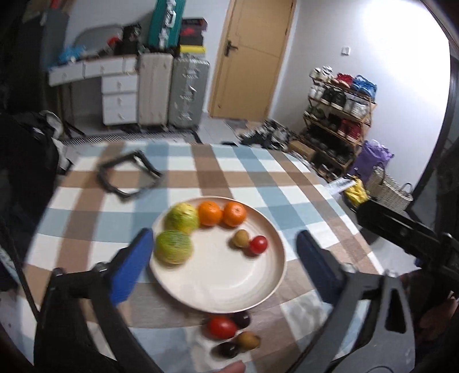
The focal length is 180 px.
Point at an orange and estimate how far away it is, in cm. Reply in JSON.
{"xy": [235, 214], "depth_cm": 32.8}
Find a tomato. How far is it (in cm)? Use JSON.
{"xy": [258, 244], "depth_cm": 28.5}
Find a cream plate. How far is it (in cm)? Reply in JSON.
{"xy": [219, 280], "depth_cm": 23.8}
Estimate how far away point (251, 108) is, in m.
3.017
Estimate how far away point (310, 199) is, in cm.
48.6
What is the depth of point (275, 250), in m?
0.296
